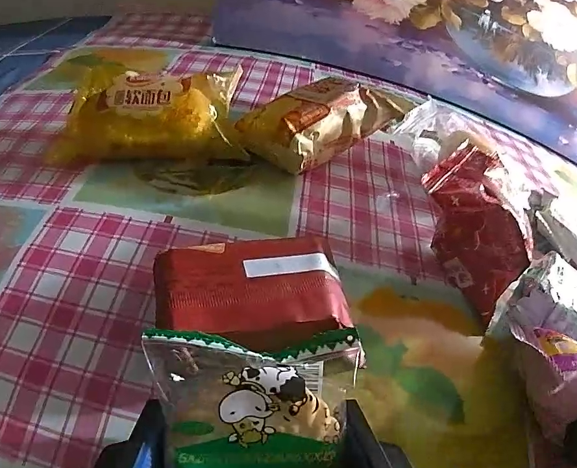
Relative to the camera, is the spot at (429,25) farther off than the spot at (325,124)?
yes
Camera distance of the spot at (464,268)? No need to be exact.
about 19 centimeters
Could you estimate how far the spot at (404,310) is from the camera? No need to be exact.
about 18 centimeters
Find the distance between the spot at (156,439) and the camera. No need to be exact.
about 9 centimeters
